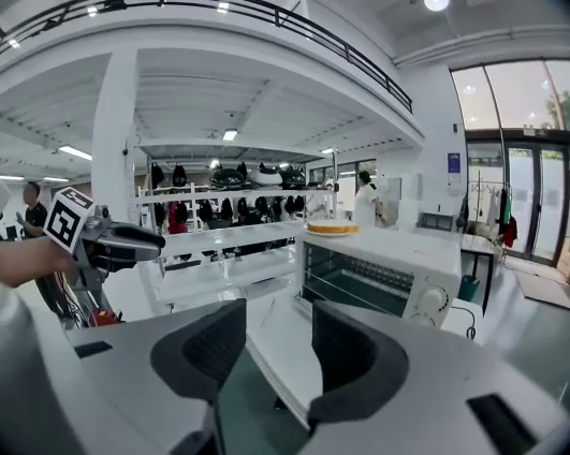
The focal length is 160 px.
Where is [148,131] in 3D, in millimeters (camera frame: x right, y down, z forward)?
(-2615, -1834, 2241)

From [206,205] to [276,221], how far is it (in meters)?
0.98

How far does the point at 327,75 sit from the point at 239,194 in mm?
1682

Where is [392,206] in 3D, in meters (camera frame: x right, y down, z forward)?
(2.706, -0.508, 3.654)

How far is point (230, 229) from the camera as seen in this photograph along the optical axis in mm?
1819

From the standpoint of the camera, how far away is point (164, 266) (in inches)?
62.41

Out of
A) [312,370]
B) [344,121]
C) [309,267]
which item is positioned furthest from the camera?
[344,121]

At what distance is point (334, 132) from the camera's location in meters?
3.17

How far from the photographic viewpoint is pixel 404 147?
3423 mm

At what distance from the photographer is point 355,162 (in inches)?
196.14

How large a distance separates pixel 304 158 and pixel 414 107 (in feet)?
12.86

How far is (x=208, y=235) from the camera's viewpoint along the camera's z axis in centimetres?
155.1

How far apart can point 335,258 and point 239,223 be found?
5.864 feet

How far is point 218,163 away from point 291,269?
4.798ft

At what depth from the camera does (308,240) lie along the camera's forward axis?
471 mm

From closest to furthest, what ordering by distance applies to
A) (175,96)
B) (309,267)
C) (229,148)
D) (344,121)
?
(309,267)
(229,148)
(175,96)
(344,121)

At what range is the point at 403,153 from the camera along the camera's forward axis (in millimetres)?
3486

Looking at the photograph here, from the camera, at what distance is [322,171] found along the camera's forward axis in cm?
633.8

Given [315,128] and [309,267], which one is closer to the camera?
[309,267]

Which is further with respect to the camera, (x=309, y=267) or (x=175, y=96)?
(x=175, y=96)

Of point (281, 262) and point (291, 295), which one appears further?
point (281, 262)

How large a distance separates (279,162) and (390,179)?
3.18 metres

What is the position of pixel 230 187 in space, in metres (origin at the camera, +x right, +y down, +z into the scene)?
(-0.456, -0.335, 1.283)
